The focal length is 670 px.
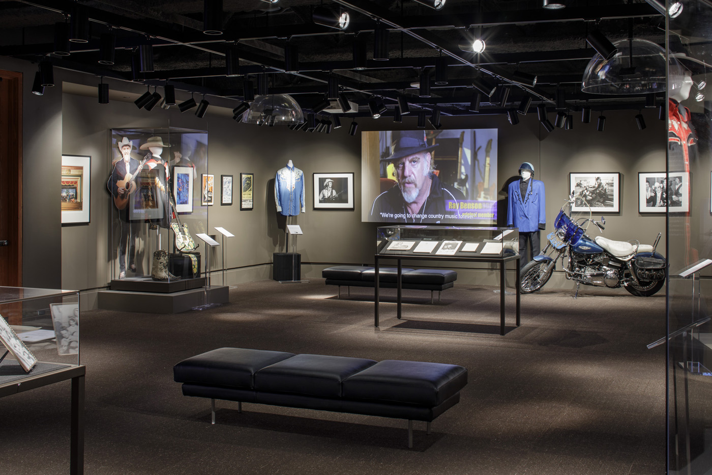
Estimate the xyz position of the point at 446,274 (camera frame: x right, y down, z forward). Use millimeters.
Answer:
(1387, 567, 10305)

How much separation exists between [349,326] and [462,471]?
15.2 feet

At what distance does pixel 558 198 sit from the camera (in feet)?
42.0

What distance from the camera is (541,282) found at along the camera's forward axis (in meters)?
11.8

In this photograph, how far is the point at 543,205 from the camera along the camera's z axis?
1241 cm

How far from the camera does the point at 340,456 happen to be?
4.03 meters

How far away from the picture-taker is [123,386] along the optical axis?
5625mm

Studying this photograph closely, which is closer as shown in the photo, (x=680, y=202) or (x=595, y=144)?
(x=680, y=202)

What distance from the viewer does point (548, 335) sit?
7859 mm

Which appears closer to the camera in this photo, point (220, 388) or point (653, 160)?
point (220, 388)

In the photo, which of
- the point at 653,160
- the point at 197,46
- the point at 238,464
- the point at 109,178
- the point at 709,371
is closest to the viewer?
the point at 709,371

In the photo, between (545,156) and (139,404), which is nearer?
(139,404)

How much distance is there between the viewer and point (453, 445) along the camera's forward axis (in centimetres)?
422

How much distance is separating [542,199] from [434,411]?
9014 millimetres

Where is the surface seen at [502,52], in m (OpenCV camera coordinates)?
(1.90, -2.39, 8.75)

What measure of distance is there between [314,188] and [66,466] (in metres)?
10.5

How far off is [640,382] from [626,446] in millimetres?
1732

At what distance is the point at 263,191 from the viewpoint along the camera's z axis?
539 inches

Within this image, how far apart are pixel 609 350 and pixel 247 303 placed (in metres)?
5.48

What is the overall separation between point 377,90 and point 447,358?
5.36 meters

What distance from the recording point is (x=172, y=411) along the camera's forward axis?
496cm

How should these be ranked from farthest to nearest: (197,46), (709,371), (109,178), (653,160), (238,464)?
(653,160) → (109,178) → (197,46) → (238,464) → (709,371)

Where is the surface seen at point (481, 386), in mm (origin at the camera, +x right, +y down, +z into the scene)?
(1047, 1244, 5633)
